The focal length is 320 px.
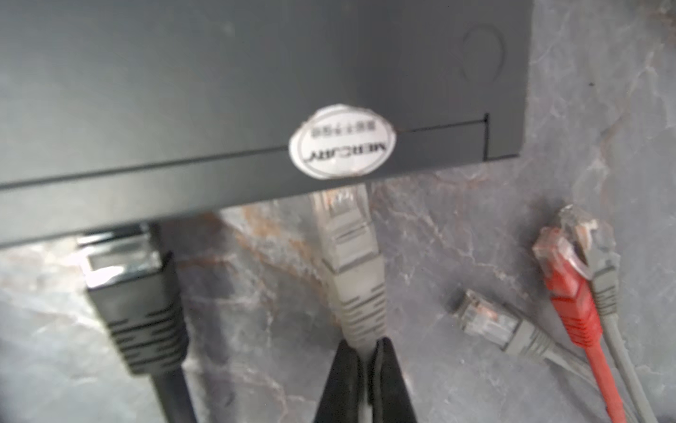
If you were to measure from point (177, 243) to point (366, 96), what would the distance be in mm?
57

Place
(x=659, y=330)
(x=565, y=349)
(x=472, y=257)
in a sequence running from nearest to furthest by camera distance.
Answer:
(x=472, y=257), (x=565, y=349), (x=659, y=330)

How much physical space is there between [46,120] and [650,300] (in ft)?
0.73

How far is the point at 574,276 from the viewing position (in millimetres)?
108

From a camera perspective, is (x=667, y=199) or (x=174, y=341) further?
(x=667, y=199)

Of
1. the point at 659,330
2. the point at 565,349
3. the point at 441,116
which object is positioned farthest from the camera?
the point at 659,330

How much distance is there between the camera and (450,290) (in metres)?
0.11

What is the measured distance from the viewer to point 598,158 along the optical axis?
4.32 inches

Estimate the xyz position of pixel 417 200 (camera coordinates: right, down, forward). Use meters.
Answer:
(0.024, -0.004, 0.095)

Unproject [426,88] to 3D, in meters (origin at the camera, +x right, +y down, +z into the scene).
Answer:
(0.017, -0.023, 0.060)

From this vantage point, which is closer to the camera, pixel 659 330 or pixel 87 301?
pixel 87 301

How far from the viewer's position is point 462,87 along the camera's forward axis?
0.06 meters

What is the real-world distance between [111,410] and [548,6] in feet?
0.52

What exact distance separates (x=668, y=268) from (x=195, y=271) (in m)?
0.20

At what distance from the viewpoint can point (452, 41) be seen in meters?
0.06

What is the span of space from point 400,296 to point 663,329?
158mm

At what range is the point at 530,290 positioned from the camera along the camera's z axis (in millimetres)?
121

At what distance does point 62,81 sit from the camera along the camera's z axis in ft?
0.16

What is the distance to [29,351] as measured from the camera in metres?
0.08

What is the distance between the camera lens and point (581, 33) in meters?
0.09

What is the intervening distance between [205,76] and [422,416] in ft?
0.43

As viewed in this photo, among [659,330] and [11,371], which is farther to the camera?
[659,330]

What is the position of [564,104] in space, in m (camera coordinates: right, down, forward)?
(0.076, -0.033, 0.098)
